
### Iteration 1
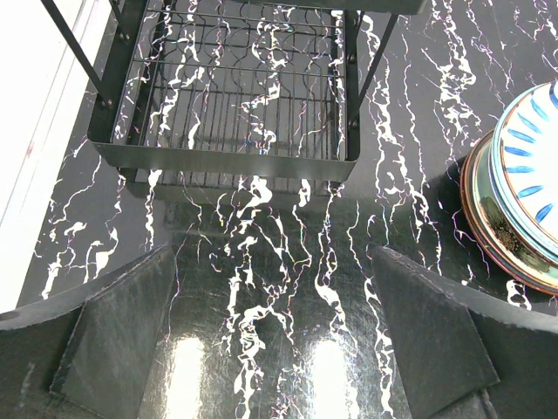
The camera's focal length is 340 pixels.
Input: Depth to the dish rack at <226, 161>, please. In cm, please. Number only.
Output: 36.0
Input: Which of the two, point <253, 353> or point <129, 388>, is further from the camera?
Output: point <253, 353>
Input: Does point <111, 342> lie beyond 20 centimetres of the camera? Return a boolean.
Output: false
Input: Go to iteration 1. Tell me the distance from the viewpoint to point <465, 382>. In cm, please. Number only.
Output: 7.8
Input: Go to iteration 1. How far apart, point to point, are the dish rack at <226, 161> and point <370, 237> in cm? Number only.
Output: 18.4

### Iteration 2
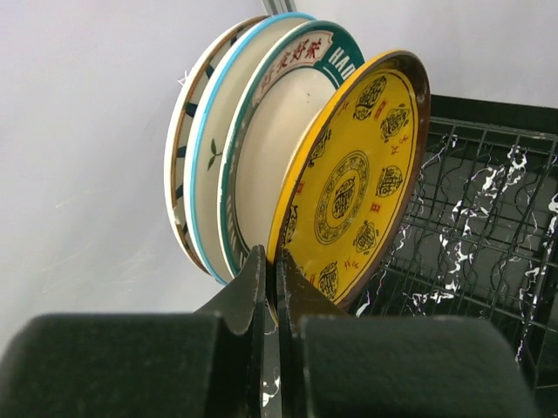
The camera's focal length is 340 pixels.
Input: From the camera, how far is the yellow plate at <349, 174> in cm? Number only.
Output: 19.5
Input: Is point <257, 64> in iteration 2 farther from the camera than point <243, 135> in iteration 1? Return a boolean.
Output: false
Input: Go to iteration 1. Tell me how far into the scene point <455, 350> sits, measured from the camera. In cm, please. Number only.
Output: 8.2
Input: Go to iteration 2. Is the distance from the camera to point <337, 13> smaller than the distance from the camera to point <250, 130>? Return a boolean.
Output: false
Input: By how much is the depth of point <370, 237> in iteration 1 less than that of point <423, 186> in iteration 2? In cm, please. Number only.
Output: 14.3
